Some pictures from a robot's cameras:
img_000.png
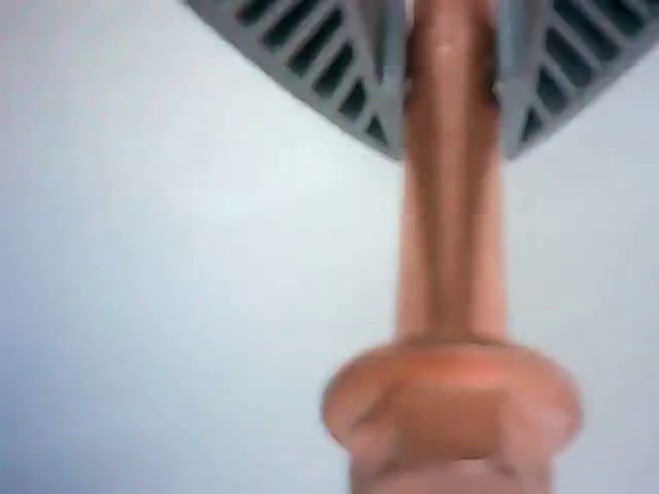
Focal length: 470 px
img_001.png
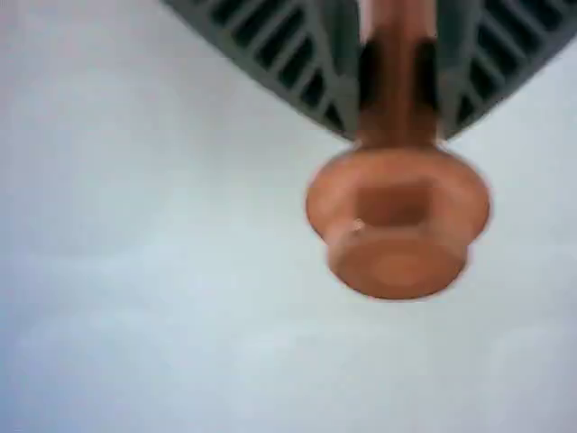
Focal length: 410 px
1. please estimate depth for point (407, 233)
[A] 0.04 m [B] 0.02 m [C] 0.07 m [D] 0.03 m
[C] 0.07 m
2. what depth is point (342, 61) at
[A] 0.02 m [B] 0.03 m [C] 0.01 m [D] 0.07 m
[D] 0.07 m
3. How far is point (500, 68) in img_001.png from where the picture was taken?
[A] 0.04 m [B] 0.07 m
[B] 0.07 m
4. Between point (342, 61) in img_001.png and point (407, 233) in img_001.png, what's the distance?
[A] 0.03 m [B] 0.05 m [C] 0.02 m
[A] 0.03 m
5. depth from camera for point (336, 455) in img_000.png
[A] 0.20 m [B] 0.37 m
[A] 0.20 m
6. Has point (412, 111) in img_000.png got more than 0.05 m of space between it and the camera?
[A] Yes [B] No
[A] Yes
